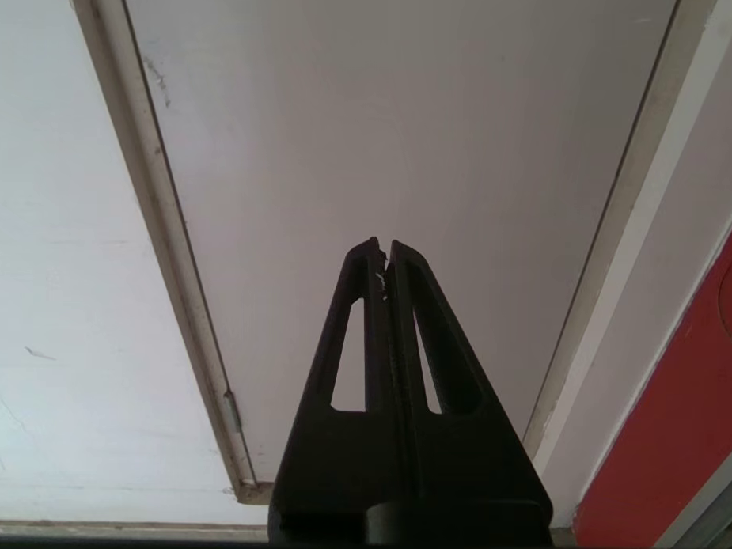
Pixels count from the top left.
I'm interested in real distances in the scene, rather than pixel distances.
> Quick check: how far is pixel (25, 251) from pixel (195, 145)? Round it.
about 25 cm
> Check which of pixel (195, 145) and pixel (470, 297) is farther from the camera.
pixel (470, 297)
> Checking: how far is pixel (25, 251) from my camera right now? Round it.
about 59 cm
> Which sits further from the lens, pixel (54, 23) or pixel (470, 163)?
pixel (470, 163)
